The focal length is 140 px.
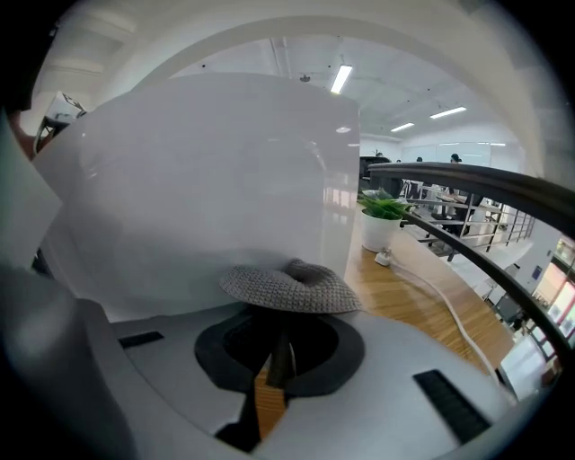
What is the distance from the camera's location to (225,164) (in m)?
0.066

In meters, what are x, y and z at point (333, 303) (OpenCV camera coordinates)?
(0.028, 0.045, 0.074)

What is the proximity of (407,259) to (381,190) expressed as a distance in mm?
208

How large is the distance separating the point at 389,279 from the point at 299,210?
11.13 inches

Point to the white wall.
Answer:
[199, 181]

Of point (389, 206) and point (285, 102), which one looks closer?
point (285, 102)

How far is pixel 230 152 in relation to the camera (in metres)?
0.065

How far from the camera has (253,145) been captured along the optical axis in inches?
2.69

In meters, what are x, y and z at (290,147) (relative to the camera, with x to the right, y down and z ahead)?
(0.002, -0.050, 0.077)

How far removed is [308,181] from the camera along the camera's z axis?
0.293 feet

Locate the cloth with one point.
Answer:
(289, 288)

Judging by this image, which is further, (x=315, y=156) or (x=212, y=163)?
(x=315, y=156)

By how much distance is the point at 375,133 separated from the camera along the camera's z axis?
402.4 centimetres

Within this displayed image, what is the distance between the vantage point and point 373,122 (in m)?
3.837

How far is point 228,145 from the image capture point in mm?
63

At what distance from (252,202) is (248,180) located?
0.044 feet

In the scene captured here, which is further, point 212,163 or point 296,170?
point 296,170

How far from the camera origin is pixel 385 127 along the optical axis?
12.614 feet

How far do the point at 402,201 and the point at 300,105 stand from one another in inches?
12.54
